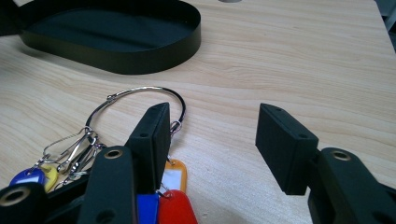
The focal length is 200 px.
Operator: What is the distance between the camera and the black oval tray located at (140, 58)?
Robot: 0.215m.
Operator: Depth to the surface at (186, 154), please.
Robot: 0.160m.
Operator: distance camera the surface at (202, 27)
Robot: 0.309m.
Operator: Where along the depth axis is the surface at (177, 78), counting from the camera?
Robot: 0.225m.
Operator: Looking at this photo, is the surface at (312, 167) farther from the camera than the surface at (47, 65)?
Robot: No.
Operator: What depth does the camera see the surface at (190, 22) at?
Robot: 0.303m.
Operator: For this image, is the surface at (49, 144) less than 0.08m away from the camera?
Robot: No.
